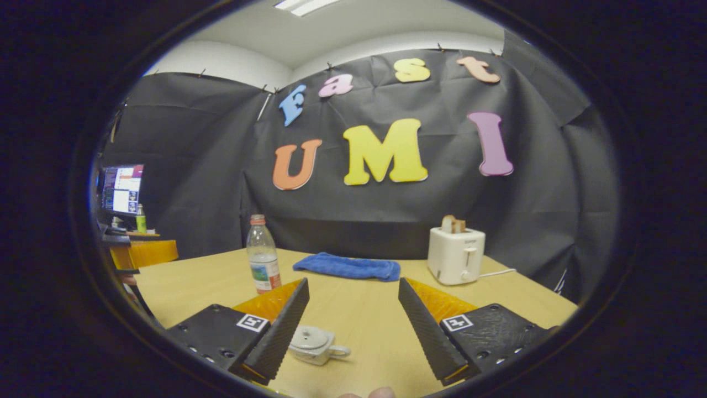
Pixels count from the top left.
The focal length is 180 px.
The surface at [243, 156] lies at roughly 109 cm from the camera.
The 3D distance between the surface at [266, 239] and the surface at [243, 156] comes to 112 cm.
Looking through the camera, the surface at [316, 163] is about 83 cm away.
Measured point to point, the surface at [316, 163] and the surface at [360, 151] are 23 cm apart.
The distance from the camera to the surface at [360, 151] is 72 cm.
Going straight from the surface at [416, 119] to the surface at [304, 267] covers 74 cm.
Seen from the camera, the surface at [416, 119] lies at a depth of 60 cm.
